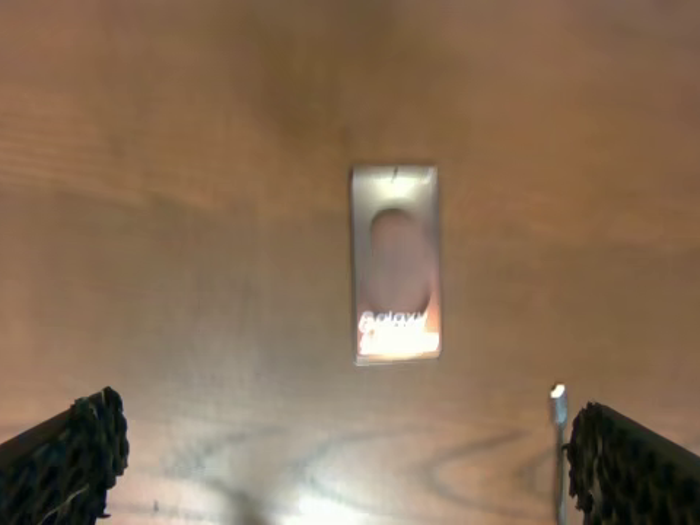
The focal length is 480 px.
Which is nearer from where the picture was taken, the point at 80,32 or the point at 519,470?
the point at 80,32

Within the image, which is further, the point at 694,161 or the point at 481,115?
the point at 694,161

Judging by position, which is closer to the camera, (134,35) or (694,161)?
(134,35)

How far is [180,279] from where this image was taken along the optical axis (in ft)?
1.278

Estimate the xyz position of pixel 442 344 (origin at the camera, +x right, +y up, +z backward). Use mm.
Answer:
(82, -73, -420)

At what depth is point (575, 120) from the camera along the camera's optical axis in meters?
0.437

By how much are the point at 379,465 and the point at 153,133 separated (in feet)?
1.117

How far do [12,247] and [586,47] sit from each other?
0.529m

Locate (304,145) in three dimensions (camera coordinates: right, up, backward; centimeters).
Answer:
(-3.9, 10.0, -40.4)

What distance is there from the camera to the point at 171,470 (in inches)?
15.29

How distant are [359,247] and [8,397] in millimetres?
307

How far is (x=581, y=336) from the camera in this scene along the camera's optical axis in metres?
0.438

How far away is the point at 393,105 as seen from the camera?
414 millimetres

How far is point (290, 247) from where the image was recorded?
0.402m

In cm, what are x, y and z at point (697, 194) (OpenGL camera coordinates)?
(33.7, 6.6, -45.5)

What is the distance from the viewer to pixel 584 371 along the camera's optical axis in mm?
438

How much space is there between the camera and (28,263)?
14.71 inches

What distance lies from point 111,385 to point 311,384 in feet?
0.533

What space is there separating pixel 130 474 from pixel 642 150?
0.540m

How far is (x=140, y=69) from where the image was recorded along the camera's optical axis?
0.385 meters

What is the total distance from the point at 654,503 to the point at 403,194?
0.356m
